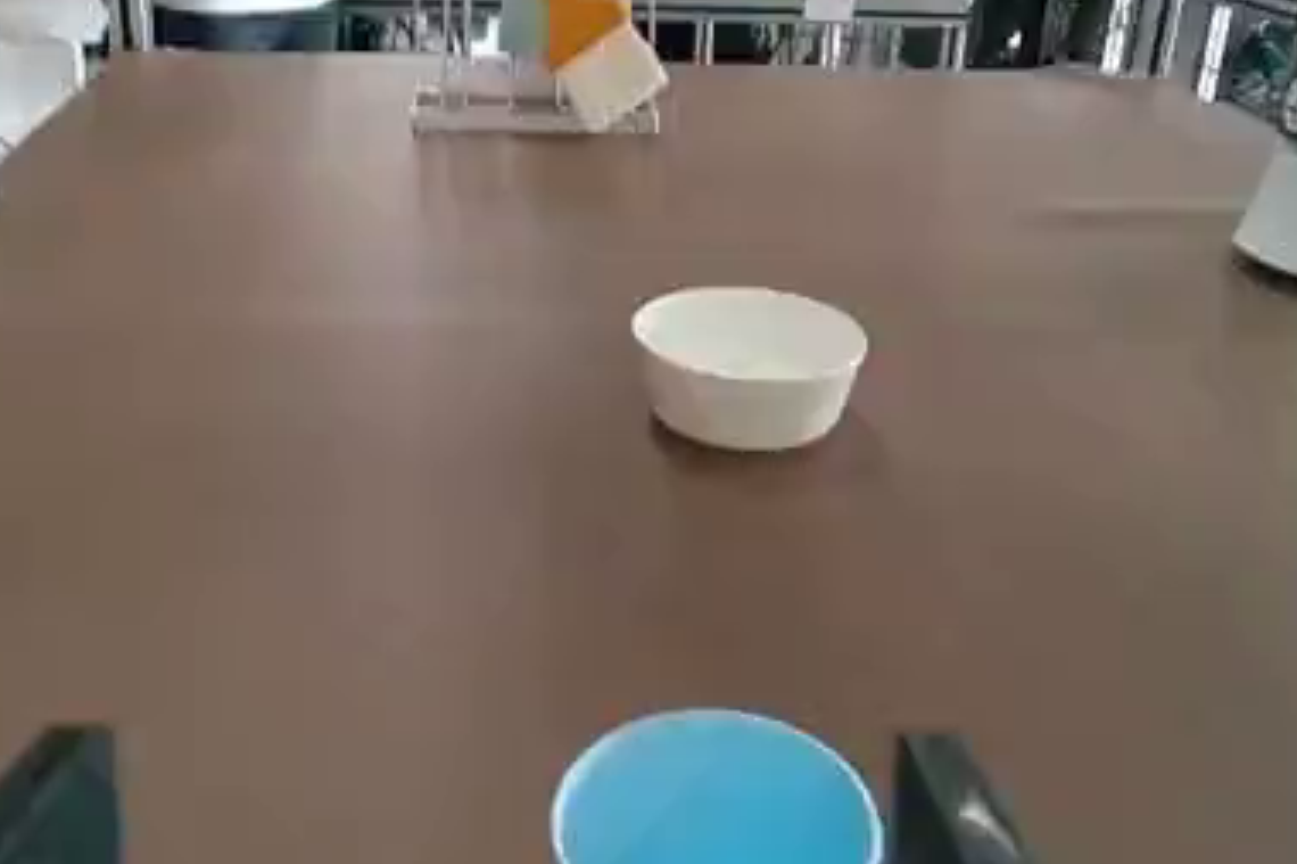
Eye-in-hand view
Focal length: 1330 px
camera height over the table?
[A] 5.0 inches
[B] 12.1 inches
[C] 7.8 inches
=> [B] 12.1 inches
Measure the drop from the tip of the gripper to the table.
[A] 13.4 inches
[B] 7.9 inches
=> [B] 7.9 inches
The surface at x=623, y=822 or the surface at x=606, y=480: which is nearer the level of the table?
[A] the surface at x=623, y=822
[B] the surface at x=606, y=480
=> [B] the surface at x=606, y=480
